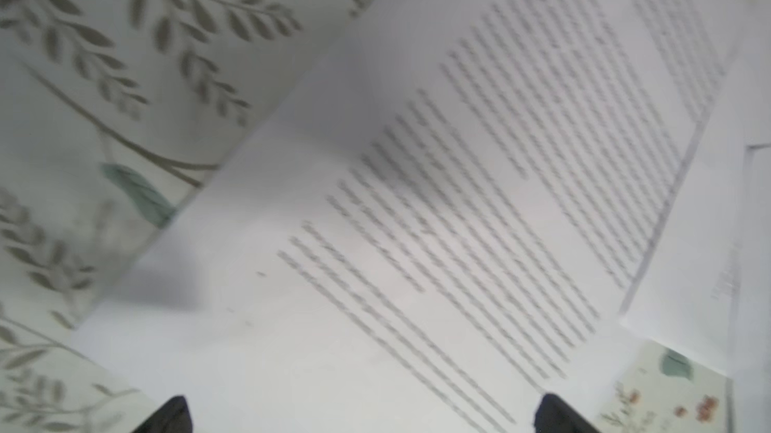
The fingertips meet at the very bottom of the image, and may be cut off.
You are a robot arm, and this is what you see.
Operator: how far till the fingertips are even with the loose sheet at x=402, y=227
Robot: 6.0 cm
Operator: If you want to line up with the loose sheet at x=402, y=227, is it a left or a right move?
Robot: right
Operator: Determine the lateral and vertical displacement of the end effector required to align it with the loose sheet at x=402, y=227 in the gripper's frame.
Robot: right: 1.7 cm, then up: 2.2 cm
